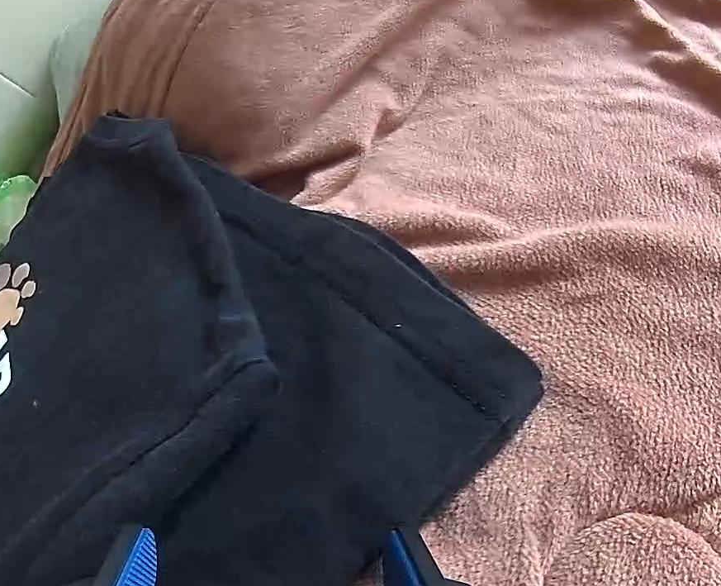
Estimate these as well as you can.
Prompt: Checking: how far is the small T-shirt near <141, 425> from my camera right now?
Response: 15.5 centimeters.

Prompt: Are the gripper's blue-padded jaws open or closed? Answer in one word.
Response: Open

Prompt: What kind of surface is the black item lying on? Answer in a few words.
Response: A pinkish-brown fleece blanket

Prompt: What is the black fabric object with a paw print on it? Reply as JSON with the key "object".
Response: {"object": "garment"}

